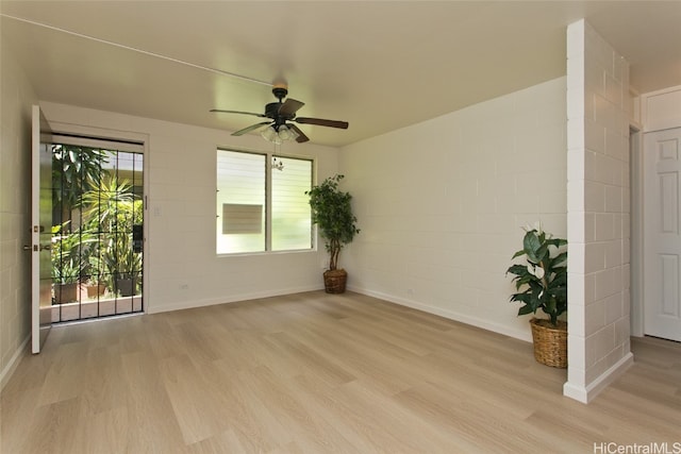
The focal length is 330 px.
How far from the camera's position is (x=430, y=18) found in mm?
2117

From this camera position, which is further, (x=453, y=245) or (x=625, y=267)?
(x=453, y=245)

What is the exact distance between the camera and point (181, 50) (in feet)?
8.21

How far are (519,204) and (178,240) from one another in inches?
164

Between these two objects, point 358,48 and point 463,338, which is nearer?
point 358,48

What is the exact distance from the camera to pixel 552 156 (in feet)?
10.1

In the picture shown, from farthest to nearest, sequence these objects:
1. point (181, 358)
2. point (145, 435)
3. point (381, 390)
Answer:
point (181, 358) → point (381, 390) → point (145, 435)

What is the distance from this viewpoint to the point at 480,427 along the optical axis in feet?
6.13

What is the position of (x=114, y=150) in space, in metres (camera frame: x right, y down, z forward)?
(-2.83, -0.96, 4.08)

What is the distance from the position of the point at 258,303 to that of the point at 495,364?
125 inches

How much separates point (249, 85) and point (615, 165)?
3141 millimetres

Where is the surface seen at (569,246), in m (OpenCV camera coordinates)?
(1.53, 0.13, 2.17)

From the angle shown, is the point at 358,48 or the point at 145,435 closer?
the point at 145,435

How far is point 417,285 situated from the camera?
4383mm

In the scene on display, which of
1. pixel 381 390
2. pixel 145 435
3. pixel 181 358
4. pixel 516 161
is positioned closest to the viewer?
pixel 145 435

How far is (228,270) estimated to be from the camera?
15.7ft

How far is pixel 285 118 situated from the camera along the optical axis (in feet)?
9.77

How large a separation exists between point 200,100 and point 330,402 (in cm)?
321

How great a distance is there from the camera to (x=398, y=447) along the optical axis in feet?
5.61

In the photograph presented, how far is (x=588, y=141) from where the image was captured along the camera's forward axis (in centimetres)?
217

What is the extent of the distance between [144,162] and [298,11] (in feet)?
10.4

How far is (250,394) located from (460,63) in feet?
9.88

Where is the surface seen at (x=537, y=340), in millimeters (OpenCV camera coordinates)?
(1638, 945, 2707)
